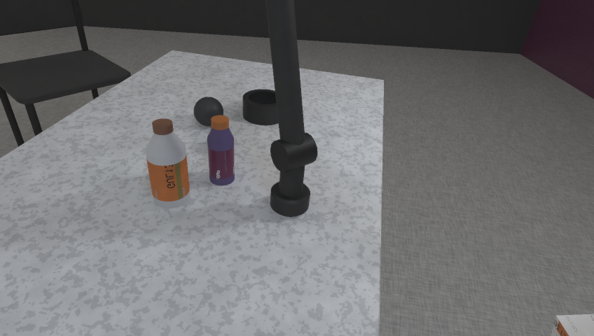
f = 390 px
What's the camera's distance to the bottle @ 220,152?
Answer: 67.7 cm.
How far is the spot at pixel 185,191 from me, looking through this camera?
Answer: 65.8 cm.
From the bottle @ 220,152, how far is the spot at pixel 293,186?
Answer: 14.5 cm.
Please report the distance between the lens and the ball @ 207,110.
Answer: 85.6 cm.
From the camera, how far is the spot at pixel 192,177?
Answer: 73.2 cm.
